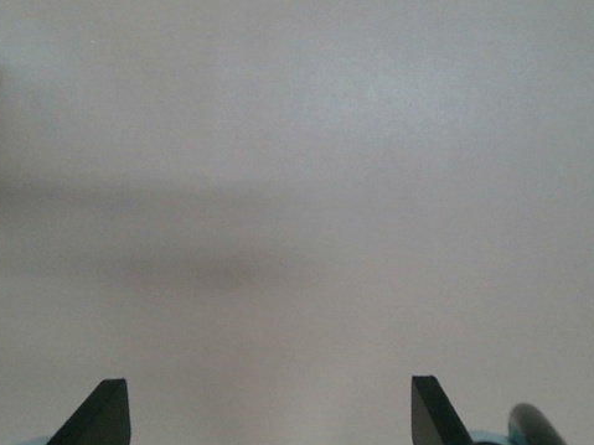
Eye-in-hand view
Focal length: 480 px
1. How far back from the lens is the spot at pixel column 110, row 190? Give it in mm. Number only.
621
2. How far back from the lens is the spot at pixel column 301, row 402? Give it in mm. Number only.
672
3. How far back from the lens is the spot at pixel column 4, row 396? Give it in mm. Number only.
675
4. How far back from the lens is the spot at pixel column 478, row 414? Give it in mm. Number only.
673
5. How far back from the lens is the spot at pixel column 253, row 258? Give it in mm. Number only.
635
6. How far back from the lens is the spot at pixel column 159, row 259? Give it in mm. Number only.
637
